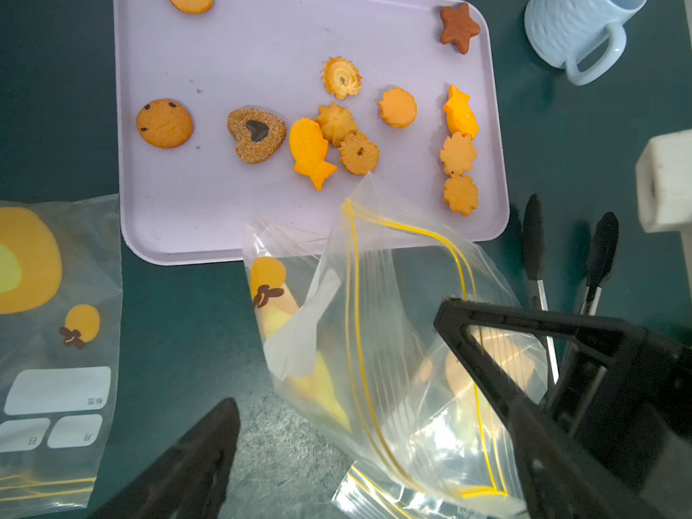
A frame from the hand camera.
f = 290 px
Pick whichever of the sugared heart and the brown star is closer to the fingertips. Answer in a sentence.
The sugared heart sits closer.

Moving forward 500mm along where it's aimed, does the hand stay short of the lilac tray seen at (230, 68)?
nope

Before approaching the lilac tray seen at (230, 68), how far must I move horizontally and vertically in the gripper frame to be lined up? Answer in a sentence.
Move the gripper 136mm to the left and 108mm up.

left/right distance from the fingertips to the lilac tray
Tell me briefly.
136mm to the left, more or less.

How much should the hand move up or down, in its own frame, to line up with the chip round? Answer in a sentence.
Nudge it 67mm up.

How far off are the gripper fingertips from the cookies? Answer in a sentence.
It measures 263mm.

